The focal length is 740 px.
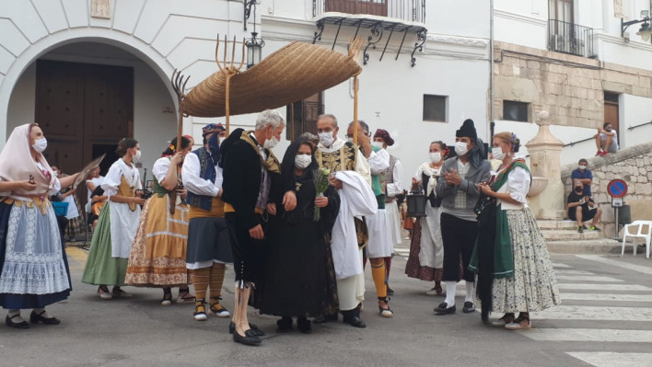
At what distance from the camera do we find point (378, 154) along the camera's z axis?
319 inches

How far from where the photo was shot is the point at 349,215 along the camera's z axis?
665 cm

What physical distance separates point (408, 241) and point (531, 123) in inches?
265

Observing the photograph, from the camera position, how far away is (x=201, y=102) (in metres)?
7.47

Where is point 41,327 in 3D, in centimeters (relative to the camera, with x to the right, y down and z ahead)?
(-243, 124, 633)

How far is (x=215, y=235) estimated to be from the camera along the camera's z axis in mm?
6745

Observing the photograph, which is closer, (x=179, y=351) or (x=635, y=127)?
(x=179, y=351)

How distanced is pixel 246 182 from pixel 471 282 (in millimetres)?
2999

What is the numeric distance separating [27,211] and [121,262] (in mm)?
1918

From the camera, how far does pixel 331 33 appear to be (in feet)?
59.7

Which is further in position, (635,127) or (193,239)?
(635,127)

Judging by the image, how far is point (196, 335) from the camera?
20.0 feet

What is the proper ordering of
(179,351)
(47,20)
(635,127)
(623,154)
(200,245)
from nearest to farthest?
(179,351)
(200,245)
(47,20)
(623,154)
(635,127)

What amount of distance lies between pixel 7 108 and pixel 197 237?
1006 centimetres

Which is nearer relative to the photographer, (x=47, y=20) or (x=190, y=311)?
(x=190, y=311)

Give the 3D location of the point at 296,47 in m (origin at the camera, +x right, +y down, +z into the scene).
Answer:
(-0.26, -1.18, 6.38)

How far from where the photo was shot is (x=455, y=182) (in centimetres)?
725

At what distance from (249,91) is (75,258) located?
21.4 ft

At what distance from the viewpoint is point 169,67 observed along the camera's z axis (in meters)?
15.4

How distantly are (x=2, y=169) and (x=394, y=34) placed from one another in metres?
14.1

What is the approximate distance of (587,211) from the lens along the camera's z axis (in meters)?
17.3

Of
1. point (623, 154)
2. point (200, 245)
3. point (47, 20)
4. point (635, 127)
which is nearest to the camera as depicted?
point (200, 245)

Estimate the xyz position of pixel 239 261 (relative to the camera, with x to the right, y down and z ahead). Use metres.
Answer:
(-0.68, 0.62, 5.89)
